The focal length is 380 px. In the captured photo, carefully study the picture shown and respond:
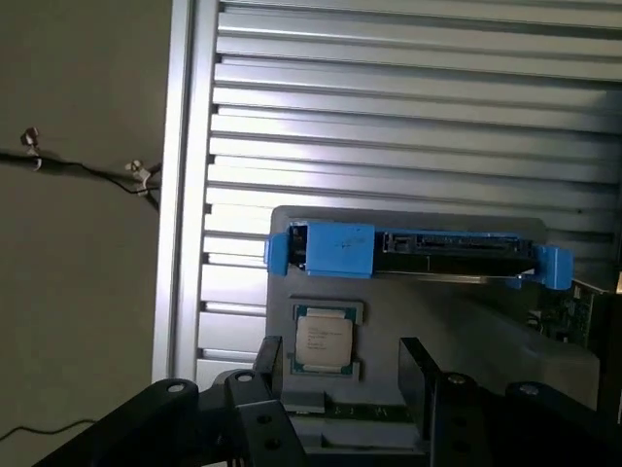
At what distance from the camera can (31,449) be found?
1.18 m

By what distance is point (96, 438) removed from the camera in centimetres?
7.4

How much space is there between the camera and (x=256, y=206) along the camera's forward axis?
30.6cm

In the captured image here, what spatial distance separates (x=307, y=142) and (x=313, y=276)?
10.6 centimetres

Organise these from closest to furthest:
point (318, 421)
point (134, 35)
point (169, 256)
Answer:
1. point (318, 421)
2. point (169, 256)
3. point (134, 35)

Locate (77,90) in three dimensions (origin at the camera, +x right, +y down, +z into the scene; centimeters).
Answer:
(-68.6, -43.2, 111.3)

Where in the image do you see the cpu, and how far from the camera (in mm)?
(325, 338), 286 mm

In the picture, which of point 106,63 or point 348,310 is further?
point 106,63

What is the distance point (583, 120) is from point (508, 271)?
227 millimetres

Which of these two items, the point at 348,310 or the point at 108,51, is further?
the point at 108,51

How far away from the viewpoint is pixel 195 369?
1.022ft

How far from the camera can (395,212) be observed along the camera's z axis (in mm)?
304

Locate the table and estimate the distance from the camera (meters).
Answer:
(389, 117), 0.301 meters

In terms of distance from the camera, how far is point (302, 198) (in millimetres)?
304

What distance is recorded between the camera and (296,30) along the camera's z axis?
0.977 feet

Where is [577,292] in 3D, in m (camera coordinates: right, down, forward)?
(0.156, 0.032, 0.221)

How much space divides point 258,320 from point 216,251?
65 millimetres

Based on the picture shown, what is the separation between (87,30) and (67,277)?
732 millimetres

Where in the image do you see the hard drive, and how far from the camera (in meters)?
(458, 243), 0.151 meters

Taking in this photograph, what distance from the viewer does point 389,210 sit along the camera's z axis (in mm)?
305
